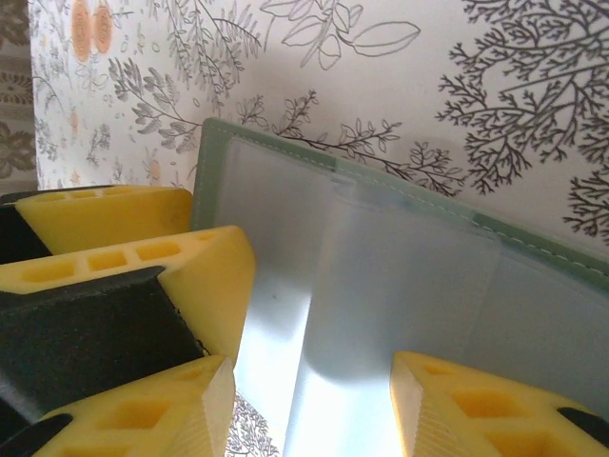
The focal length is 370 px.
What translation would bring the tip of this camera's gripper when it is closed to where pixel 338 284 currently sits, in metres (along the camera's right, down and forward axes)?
(0.007, -0.020, 0.010)

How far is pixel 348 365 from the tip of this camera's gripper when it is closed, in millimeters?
15

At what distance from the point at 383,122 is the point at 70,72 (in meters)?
0.281

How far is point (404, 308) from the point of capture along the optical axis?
3.72 inches

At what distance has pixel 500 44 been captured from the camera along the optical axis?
8.1cm

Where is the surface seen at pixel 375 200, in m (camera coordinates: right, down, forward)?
(0.018, -0.007, 0.097)

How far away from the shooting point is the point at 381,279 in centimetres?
9.6

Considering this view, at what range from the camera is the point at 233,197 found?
143 millimetres

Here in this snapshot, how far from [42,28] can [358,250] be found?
0.367 meters

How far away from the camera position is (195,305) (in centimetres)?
8.6

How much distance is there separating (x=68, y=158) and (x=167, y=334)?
29.7 centimetres

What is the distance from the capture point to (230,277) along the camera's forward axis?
0.102 meters

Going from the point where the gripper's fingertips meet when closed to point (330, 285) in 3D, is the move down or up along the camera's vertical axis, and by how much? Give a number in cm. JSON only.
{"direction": "up", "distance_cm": 2.0}

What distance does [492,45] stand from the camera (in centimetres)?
8.2

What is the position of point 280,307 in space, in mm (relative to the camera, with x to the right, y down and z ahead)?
(-10, 28, 132)

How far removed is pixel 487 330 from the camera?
8.5cm

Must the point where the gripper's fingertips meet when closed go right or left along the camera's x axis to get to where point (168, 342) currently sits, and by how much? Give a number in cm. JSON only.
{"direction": "left", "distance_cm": 3.2}

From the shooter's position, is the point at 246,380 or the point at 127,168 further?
the point at 127,168

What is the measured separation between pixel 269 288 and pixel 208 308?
0.149 ft

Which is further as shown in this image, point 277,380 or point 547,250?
point 277,380

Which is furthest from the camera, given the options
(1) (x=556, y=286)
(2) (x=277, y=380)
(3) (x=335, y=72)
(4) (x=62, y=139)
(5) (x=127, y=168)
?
(4) (x=62, y=139)

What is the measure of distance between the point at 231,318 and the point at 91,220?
8.1 centimetres

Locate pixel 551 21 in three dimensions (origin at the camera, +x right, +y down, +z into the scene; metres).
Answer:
(0.049, -0.042, 0.074)

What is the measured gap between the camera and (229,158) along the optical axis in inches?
5.66

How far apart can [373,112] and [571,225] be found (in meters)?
0.056

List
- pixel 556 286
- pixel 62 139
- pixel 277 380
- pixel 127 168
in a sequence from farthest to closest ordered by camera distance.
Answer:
1. pixel 62 139
2. pixel 127 168
3. pixel 277 380
4. pixel 556 286

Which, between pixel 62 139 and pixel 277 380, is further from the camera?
pixel 62 139
